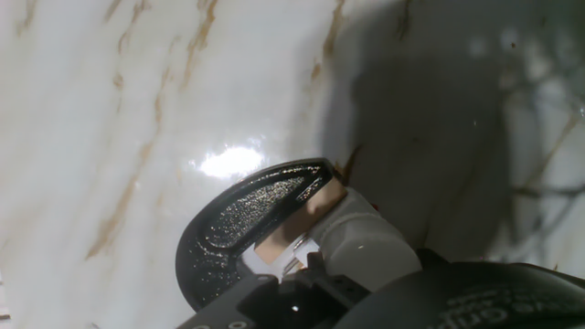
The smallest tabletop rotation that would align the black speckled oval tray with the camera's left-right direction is 45 deg.
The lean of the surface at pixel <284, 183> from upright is 84 deg.
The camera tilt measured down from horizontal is 86 deg.
